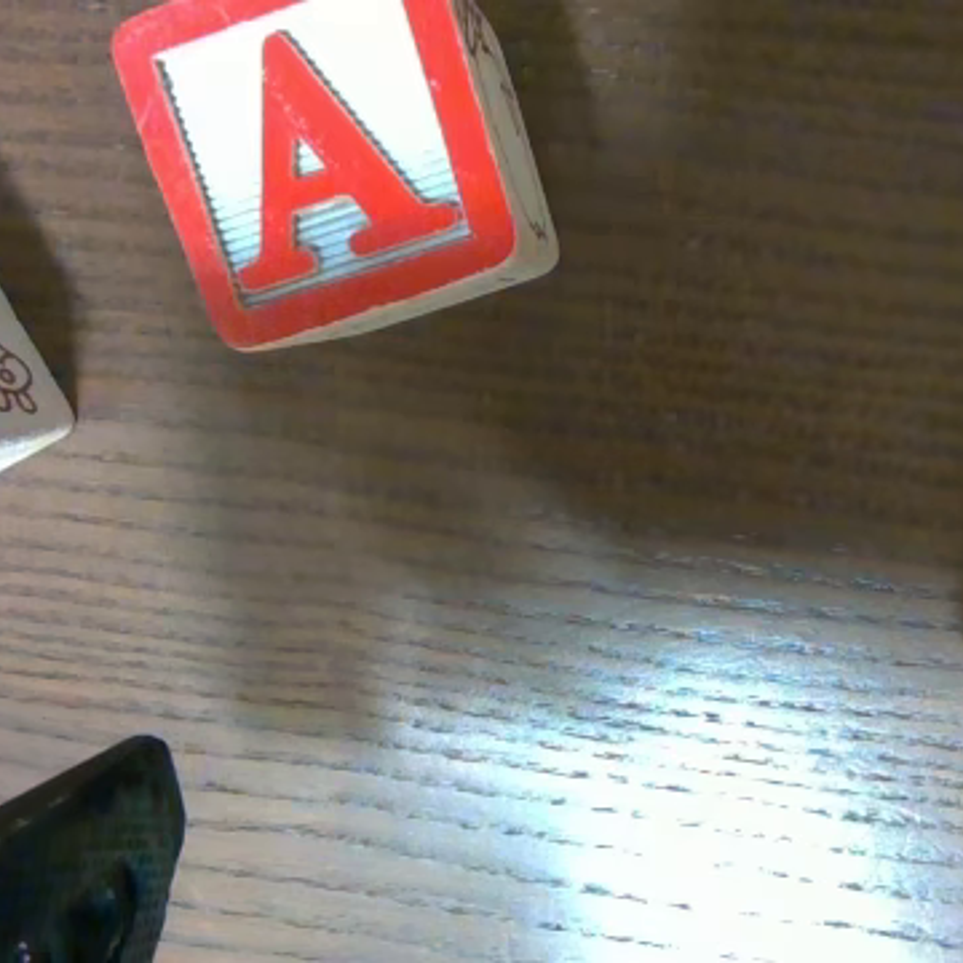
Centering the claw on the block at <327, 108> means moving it 2.2cm to the left and 6.8cm up.
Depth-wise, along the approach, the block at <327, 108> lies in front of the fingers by 1.1cm.
